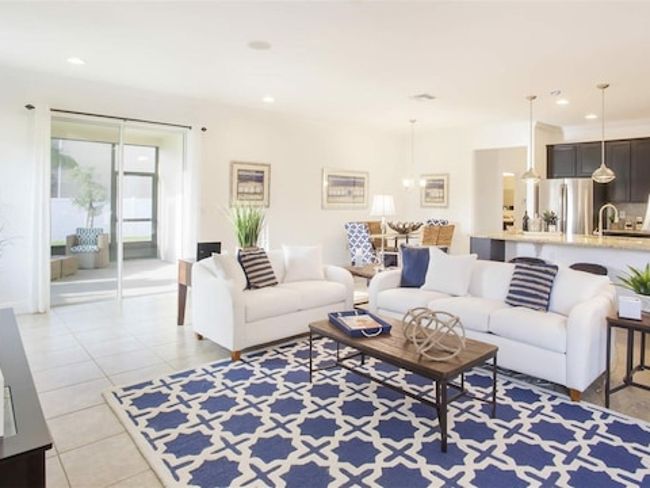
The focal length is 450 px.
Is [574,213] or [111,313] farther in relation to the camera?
[574,213]

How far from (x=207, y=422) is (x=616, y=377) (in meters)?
3.01

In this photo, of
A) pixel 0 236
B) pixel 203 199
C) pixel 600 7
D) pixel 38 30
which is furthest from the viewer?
pixel 203 199

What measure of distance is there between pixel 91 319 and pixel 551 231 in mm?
6036

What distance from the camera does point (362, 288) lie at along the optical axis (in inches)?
274

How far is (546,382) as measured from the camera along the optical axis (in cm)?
325

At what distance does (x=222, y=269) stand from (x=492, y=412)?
2493 mm

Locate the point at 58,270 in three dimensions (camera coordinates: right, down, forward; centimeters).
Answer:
(-332, 33, 582)

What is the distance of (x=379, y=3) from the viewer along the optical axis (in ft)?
10.7

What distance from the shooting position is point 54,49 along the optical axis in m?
4.51

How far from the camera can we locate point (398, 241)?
8947 mm

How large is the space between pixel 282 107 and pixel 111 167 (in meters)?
2.54

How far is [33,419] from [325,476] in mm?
1295

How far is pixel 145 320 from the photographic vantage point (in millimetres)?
5162

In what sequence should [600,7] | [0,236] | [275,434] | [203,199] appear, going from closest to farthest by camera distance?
[275,434] → [600,7] → [0,236] → [203,199]

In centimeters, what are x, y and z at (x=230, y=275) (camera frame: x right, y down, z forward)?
(-83, 28, 405)

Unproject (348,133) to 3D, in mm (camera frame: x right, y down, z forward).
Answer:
(455, -2071, 8409)

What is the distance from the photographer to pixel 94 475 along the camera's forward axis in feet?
7.41

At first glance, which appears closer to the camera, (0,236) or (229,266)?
(229,266)

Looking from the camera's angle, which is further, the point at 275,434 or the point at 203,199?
the point at 203,199

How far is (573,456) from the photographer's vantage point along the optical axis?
229 centimetres

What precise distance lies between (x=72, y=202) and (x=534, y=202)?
6924 millimetres

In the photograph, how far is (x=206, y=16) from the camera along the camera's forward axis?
3586 mm
